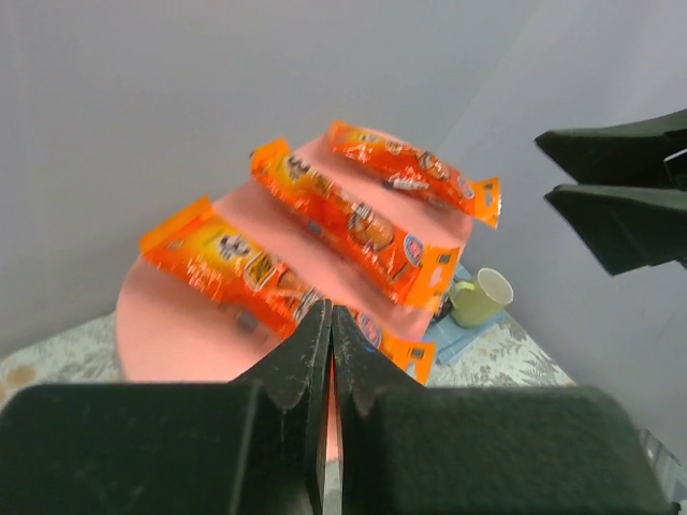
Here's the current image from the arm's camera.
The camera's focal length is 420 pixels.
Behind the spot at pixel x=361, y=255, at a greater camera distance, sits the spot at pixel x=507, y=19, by 18.1 inches.
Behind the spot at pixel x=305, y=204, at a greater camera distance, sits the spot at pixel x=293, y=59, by 8.0 inches.
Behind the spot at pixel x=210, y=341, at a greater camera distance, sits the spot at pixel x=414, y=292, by 2.2 inches.
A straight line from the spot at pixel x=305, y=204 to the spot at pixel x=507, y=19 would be 27.1 inches long.
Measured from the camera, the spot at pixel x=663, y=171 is 11.2 inches away.
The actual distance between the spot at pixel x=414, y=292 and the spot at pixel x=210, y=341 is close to 5.5 inches.
